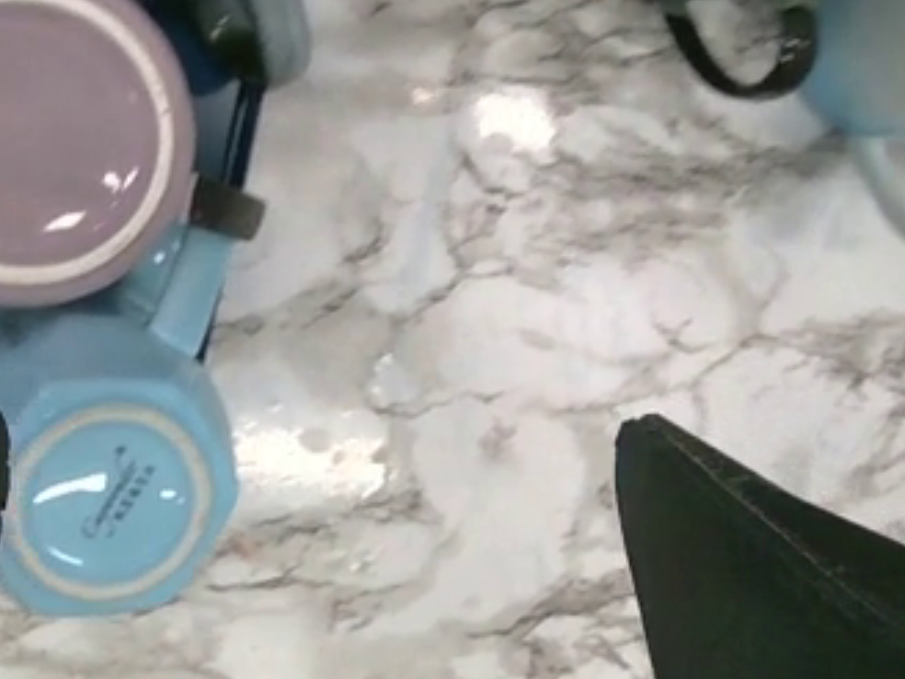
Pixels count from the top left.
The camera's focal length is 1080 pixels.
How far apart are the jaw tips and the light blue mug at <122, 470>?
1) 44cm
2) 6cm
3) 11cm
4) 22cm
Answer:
3) 11cm
